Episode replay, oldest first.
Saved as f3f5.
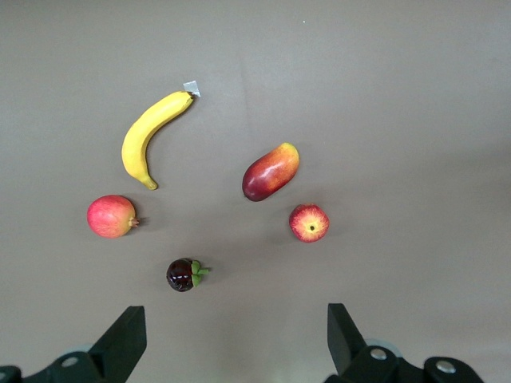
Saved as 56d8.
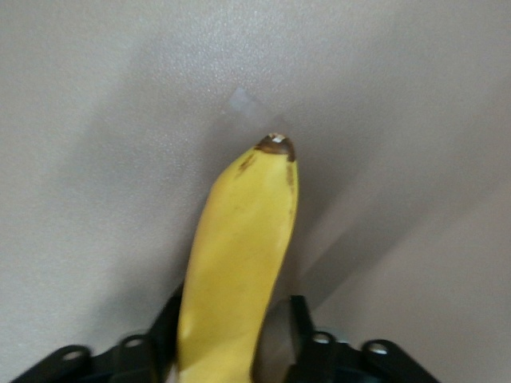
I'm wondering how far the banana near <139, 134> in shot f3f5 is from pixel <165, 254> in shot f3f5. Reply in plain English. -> Around 23.3 cm.
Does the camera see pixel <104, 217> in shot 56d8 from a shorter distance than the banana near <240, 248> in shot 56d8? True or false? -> False.
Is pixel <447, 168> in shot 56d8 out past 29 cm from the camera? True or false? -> False.
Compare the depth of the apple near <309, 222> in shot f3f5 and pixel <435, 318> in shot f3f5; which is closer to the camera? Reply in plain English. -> That would be the apple near <309, 222> in shot f3f5.
